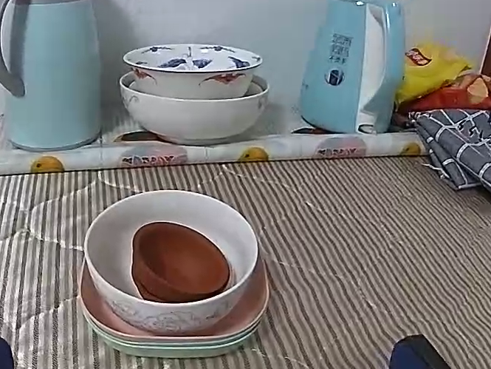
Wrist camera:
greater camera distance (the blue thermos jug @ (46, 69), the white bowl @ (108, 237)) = blue thermos jug
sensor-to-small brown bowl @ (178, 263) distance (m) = 0.326
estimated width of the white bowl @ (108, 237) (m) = 0.119
